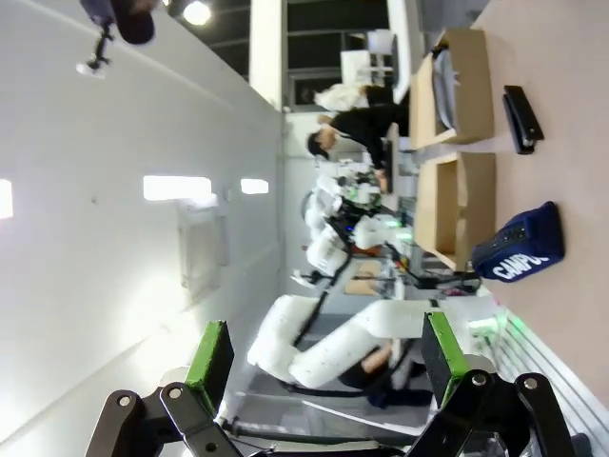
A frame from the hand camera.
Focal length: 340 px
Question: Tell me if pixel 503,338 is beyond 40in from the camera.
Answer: No.

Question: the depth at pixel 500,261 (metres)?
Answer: Approx. 0.504m.

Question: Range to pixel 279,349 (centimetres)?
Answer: Approx. 99.1cm.

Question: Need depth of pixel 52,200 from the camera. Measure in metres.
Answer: Approx. 1.493m.

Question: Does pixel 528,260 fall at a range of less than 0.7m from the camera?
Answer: Yes.

